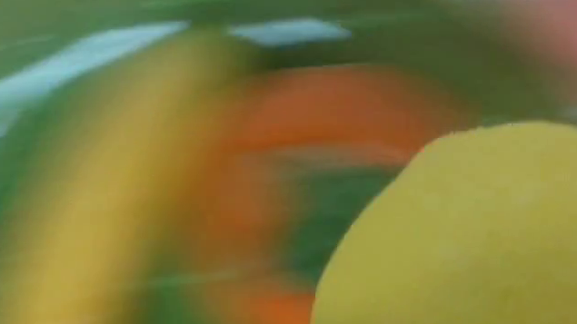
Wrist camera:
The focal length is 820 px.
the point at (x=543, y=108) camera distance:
24.5 centimeters.
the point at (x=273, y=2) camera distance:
24.6 centimeters.
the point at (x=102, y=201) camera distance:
24.1 centimeters.
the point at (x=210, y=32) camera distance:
25.2 centimeters.
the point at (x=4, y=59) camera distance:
25.8 centimeters.
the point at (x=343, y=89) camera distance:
22.1 centimeters.
